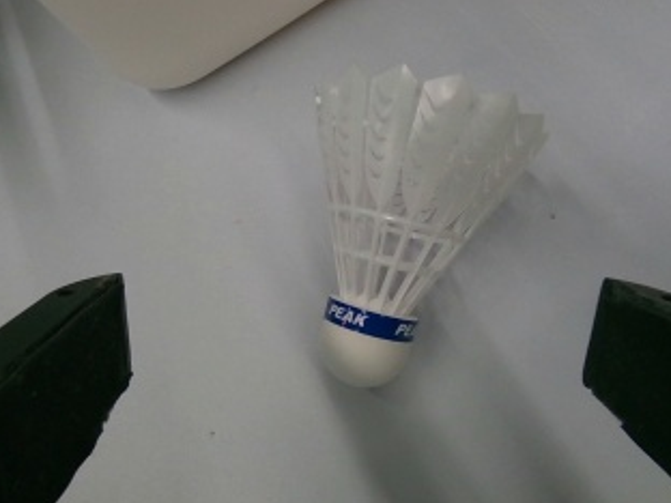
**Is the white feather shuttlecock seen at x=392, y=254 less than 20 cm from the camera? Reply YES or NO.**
YES.

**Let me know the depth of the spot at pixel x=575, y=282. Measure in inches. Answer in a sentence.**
From the viewpoint of this photo, the spot at pixel x=575, y=282 is 5.4 in away.

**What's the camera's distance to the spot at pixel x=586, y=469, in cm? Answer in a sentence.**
From the viewpoint of this photo, the spot at pixel x=586, y=469 is 12.3 cm away.

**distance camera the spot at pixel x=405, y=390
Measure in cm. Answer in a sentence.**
From the viewpoint of this photo, the spot at pixel x=405, y=390 is 13.8 cm away.

